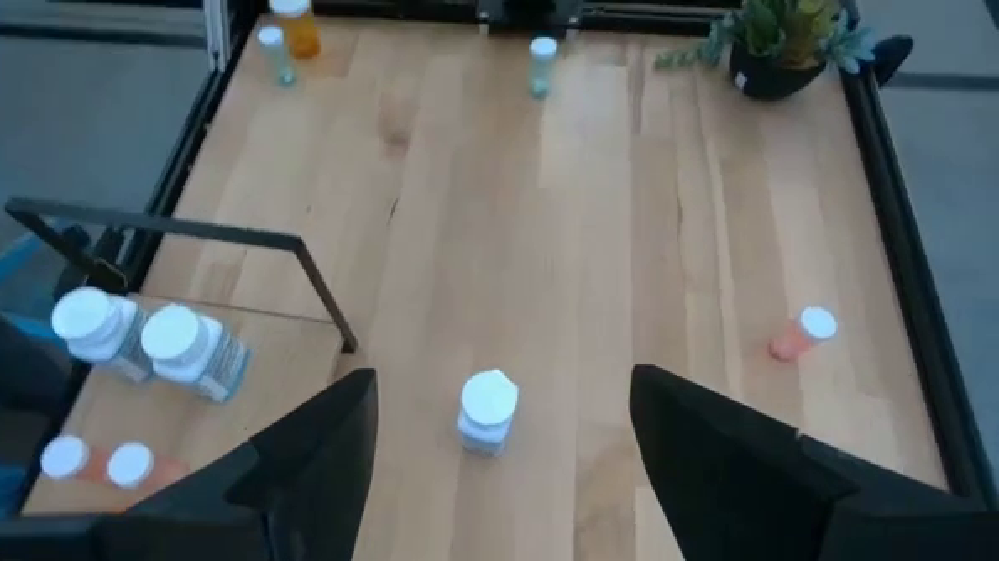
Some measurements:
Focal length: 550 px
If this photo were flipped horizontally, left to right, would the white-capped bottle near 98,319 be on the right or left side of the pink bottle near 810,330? right
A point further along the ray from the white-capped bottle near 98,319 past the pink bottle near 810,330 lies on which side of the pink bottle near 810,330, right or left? right
